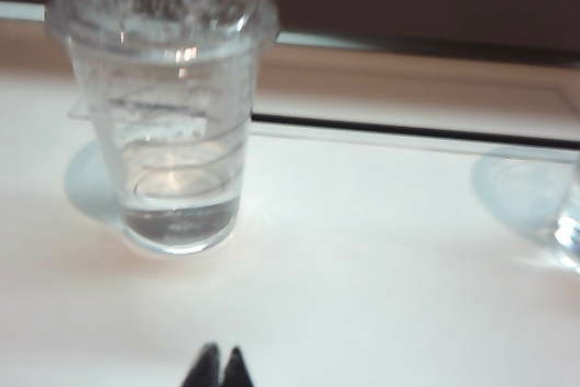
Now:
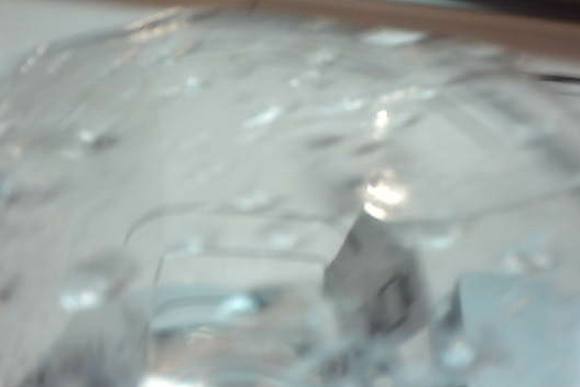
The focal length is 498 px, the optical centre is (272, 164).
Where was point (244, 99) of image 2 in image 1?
hidden
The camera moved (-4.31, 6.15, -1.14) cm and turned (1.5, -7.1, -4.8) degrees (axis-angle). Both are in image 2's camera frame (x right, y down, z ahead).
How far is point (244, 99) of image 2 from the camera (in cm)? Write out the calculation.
Same point in image 1: hidden, so can't triangulate
Depth ≈ 34.9 cm
